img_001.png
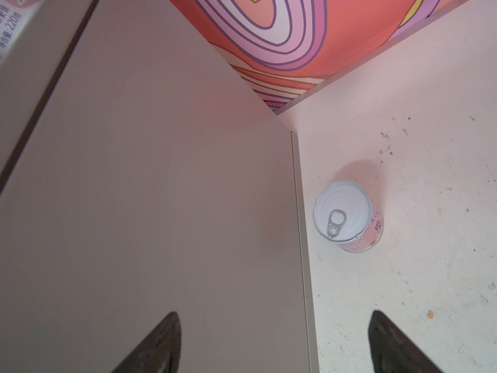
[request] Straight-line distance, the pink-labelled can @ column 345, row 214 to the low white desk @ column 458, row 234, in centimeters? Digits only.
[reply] 12.4
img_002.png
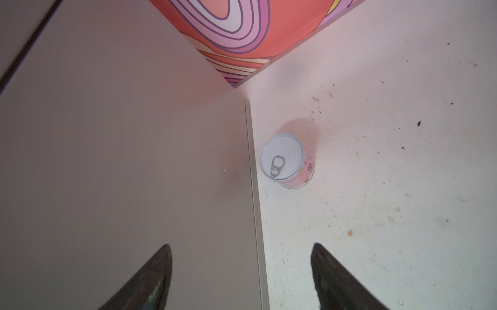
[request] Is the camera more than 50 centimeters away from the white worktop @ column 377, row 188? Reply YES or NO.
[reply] NO
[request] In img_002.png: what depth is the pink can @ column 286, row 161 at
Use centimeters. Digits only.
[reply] 27.2
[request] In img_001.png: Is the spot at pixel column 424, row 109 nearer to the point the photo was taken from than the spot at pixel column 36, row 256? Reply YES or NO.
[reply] NO
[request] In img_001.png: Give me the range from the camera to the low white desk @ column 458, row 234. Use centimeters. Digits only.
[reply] 24.4
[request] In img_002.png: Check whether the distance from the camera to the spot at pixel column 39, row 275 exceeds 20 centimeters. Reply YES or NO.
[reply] NO
